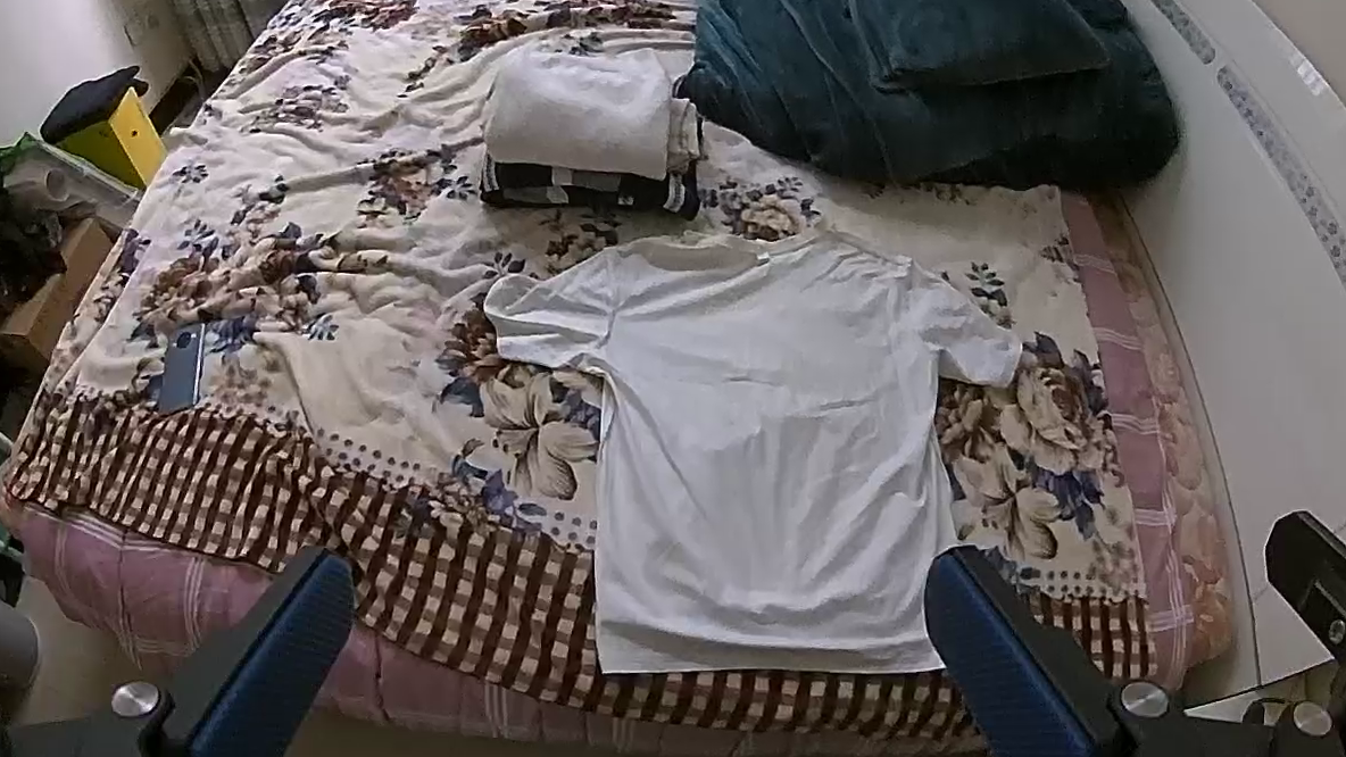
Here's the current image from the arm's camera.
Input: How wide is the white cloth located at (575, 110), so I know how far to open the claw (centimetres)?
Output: 26.1
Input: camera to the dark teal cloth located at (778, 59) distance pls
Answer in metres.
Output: 1.125
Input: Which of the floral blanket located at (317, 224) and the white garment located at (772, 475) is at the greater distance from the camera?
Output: floral blanket
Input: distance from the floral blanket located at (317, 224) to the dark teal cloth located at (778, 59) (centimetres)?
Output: 82.8
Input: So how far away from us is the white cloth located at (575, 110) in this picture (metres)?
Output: 0.933
